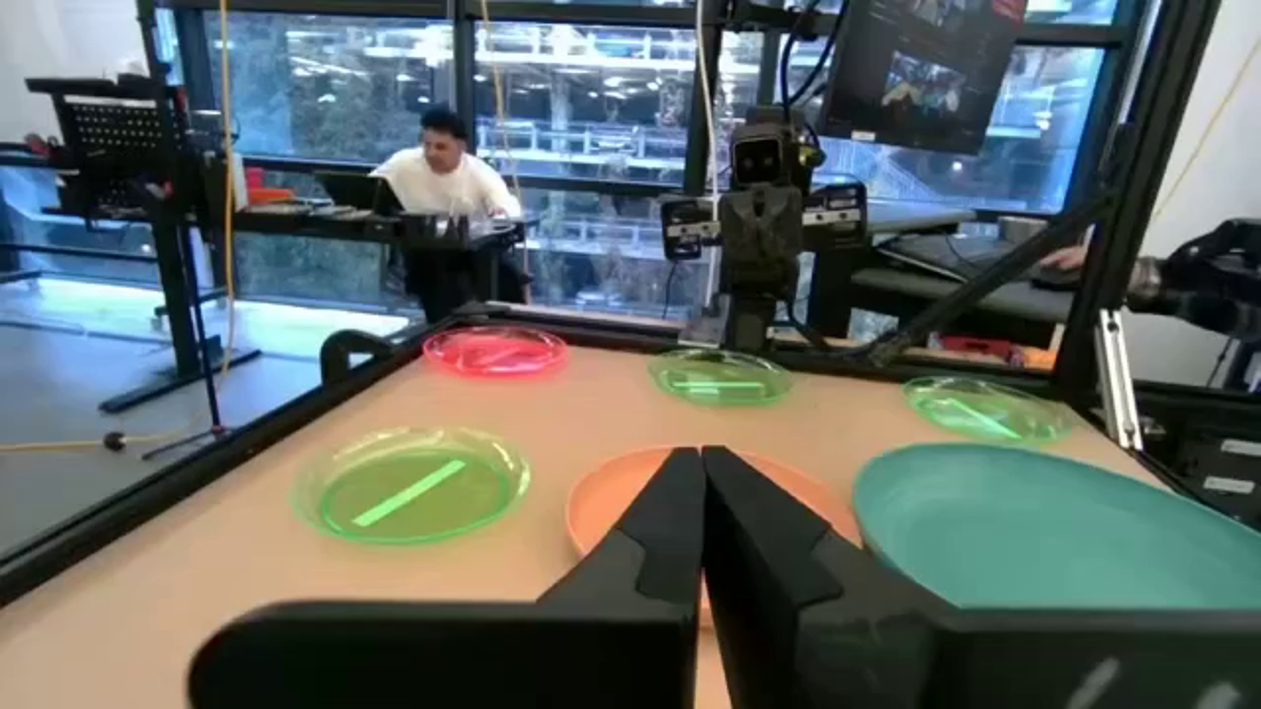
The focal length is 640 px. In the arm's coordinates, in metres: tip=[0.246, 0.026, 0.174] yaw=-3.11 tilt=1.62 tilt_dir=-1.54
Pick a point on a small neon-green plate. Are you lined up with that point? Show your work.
Small neon-green plate: at (414, 485)
Spot straight below the gripper: below the image
Error right in the image ≈ -0.158 m
Error up in the image ≈ 0.319 m
Image right, in the arm's axes = (cos(yaw), sin(yaw)) = (cos(-3.11), sin(-3.11)) = (-1.000, -0.032)
Image up, in the arm's axes = (-sin(yaw), cos(yaw)) = (0.032, -1.000)
Move = error right × image right + error up × image up = -0.158 × (-1.000, -0.032) + 0.319 × (0.032, -1.000) = (0.168, -0.314) m
Goal = tip + move = (0.246, 0.026) + (0.168, -0.314) = (0.414, -0.288) m
Distance to move = √(0.168² + (-0.314)²) = 0.356 m
Lined up (within 0.02 m)? 0.356 ≥ 0.02, so no
